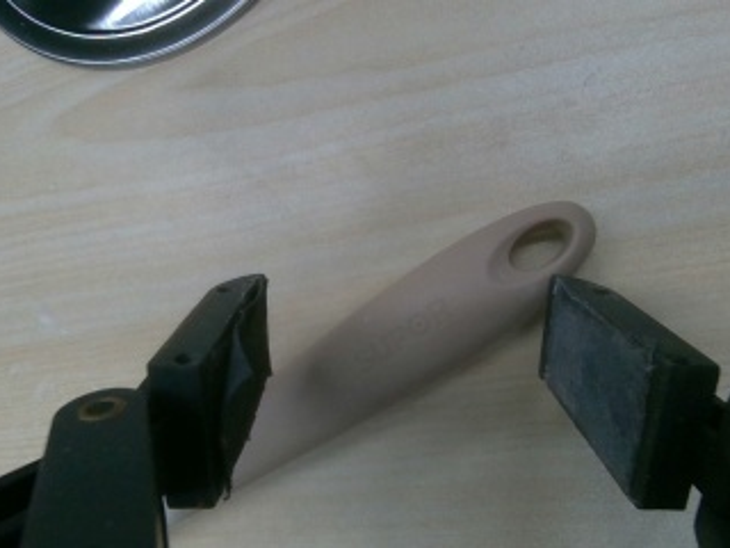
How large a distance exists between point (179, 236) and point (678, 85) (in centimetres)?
15.9

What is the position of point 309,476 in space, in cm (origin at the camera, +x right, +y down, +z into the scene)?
(-1.9, 6.9, 17.0)

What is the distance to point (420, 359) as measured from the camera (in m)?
0.134

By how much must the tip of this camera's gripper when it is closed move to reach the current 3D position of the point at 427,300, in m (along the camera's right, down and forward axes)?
(0.009, 0.001, 0.020)

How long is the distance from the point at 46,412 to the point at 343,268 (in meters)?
0.142

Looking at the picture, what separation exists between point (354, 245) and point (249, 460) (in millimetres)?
74

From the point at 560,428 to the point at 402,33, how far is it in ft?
0.411

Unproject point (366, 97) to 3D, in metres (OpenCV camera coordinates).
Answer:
(0.000, -0.054, 0.152)

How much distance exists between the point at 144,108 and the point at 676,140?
0.167 meters

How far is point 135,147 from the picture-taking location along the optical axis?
0.176 meters

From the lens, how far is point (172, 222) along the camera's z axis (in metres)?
0.175

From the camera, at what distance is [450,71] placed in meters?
0.144

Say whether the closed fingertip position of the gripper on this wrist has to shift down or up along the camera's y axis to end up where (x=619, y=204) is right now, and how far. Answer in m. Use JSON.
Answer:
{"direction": "up", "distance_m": 0.026}

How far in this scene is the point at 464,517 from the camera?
15.6 centimetres

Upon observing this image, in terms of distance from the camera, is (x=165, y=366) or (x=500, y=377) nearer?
(x=165, y=366)

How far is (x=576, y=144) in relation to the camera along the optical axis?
0.452 ft

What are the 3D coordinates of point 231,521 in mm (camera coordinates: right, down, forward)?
(-49, 91, 181)

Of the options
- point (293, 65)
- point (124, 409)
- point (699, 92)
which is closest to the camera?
point (124, 409)

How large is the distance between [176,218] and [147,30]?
0.208 feet

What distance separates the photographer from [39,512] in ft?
0.169

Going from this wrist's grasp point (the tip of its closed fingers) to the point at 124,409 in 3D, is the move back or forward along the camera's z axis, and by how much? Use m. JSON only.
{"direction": "back", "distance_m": 0.046}

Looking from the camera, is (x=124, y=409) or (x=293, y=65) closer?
(x=124, y=409)

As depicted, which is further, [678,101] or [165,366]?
[678,101]

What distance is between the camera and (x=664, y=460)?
0.235 ft

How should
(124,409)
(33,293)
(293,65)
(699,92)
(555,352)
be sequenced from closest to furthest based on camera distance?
(124,409), (555,352), (699,92), (293,65), (33,293)

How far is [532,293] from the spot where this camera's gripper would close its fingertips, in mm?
32

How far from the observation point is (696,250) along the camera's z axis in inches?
5.21
